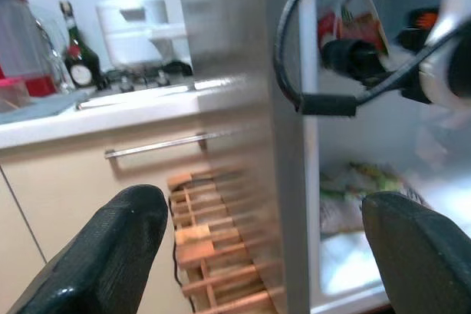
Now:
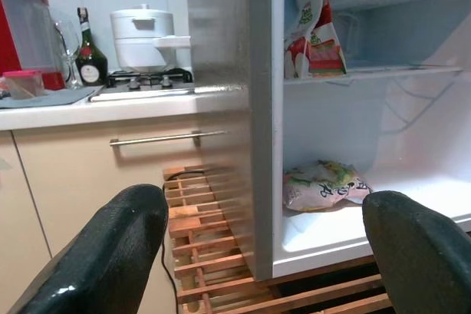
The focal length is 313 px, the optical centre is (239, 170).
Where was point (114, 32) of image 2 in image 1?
[102, 26]
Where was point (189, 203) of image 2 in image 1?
[199, 222]
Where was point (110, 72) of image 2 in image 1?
[103, 71]
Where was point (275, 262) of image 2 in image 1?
[312, 310]
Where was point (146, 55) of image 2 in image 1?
[140, 49]
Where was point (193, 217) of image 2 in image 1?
[205, 241]
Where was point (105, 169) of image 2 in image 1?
[103, 184]
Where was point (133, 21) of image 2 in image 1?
[121, 12]
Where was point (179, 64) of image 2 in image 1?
[177, 56]
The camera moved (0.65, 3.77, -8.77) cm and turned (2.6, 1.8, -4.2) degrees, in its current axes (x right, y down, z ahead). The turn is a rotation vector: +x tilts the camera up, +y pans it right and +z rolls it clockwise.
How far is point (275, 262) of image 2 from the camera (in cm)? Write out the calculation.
Same point in image 1: (312, 310)
Lens distortion: small
With the camera's turn undone = (312, 310) rotated by (-2.6, -1.8, 4.2) degrees = (292, 331)
Shift in y = 331 - 262 = 69 px
Pixels from centre = 331 - 170 = 161 px
Depth = (focal length * move down - pixels from centre * move ahead) / shift = (313 * 3.77 - 161 * (-8.77)) / 69 = (1180.01 - (-1411.97)) / 69 = 2591.98 / 69 = 37.6 cm
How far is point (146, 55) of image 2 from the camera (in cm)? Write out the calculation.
Same point in image 1: (140, 49)
Lens distortion: small
With the camera's turn undone = (140, 49) rotated by (-2.6, -1.8, 4.2) degrees = (139, 57)
Shift in x = 139 - 146 = -7 px, too small to triangulate
Depth by eye ≈ 90.9 cm
